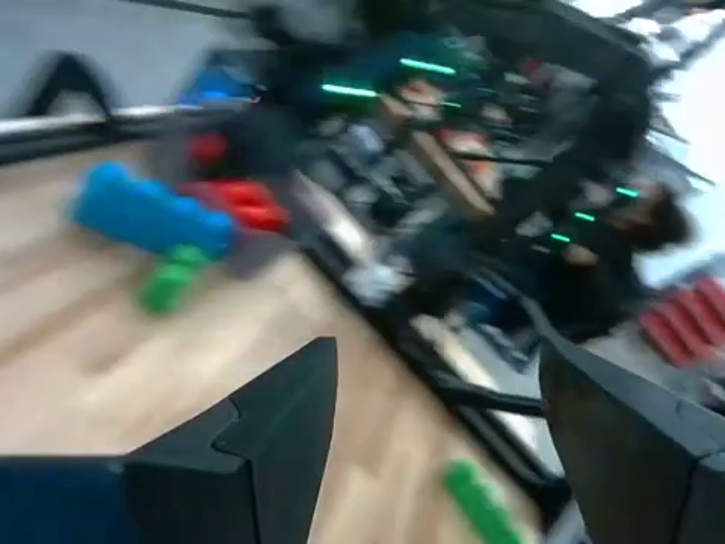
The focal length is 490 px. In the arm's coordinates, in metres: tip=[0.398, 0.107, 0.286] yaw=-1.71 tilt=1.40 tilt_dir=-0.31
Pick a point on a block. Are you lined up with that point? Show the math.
Block: at (148, 218)
Going straight down, the gripper lands: below the picture
Offset right in the picture ≈ -0.081 m
Offset up in the picture ≈ 0.307 m
Picture right, in the arm's axes = (cos(yaw), sin(yaw)) = (cos(-1.71), sin(-1.71)) = (-0.139, -0.990)
Picture up, in the arm's axes = (-sin(yaw), cos(yaw)) = (0.990, -0.139)
Move = offset right · picture right + offset up · picture up = -0.081 · (-0.139, -0.990) + 0.307 · (0.990, -0.139) = (0.315, 0.038) m
Goal = tip + move = (0.398, 0.107) + (0.315, 0.038) = (0.713, 0.145) m
Distance to move = √(0.315² + 0.038²) = 0.317 m
Lined up (within 0.02 m)? 0.317 ≥ 0.02, so no
